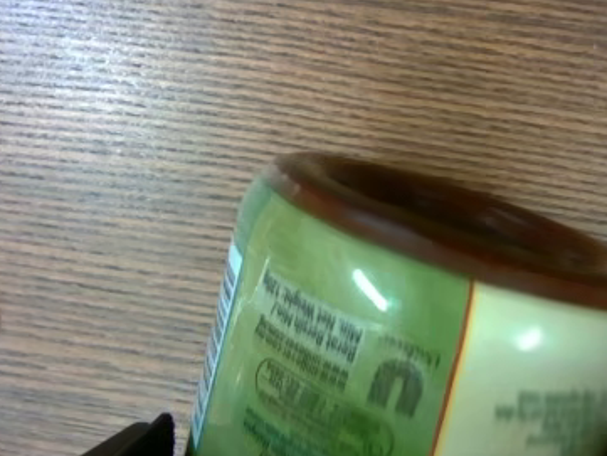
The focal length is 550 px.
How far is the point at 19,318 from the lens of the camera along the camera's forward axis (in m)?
0.148

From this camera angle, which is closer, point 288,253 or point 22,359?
point 288,253

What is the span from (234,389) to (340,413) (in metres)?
0.017

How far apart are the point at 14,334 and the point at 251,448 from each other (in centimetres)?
10.0

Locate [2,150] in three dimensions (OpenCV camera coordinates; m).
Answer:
(-0.070, -0.018, 0.139)

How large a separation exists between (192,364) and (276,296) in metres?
0.078

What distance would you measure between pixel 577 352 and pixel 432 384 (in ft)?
0.066

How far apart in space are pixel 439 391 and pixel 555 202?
70mm

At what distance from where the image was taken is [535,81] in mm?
112

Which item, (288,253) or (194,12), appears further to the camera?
(194,12)

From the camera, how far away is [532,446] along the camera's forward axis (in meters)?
0.068

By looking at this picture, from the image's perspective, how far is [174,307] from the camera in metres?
0.139

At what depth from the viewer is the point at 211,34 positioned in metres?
0.124

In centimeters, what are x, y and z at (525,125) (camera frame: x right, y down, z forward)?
(4.8, -2.2, 11.4)

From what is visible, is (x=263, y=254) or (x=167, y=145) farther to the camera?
(x=167, y=145)

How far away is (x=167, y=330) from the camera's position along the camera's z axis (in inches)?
5.53

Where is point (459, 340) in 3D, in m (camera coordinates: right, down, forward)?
(0.019, 0.014, 0.064)

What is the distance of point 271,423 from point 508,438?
0.102 feet

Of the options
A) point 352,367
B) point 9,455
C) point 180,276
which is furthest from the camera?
point 9,455

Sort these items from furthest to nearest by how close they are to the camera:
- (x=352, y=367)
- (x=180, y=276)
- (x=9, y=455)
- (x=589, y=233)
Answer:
1. (x=9, y=455)
2. (x=180, y=276)
3. (x=589, y=233)
4. (x=352, y=367)

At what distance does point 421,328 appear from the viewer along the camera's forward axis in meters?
0.064

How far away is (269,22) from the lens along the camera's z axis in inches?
4.75

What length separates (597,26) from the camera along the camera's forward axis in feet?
0.352
